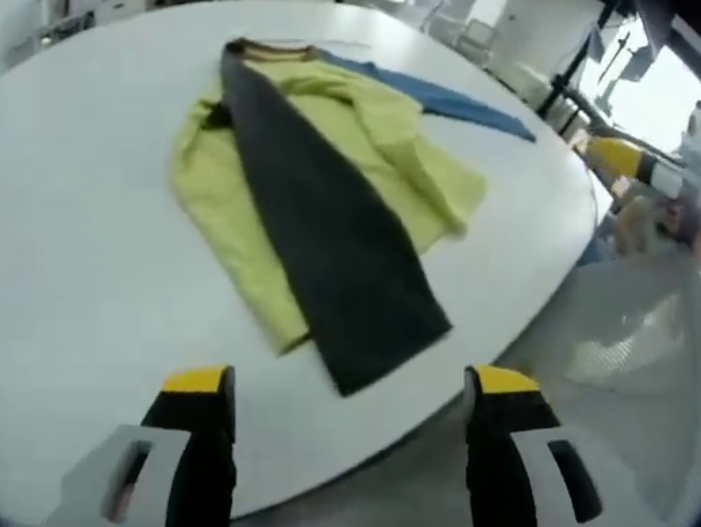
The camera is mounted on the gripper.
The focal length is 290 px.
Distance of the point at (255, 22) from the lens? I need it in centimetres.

Around 45.3cm

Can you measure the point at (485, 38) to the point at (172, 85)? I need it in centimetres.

Around 400.9cm

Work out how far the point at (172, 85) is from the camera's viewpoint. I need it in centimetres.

Around 25.3cm

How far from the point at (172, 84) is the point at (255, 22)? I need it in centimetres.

Around 38.0cm

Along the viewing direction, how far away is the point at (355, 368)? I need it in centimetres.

Around 15.3cm

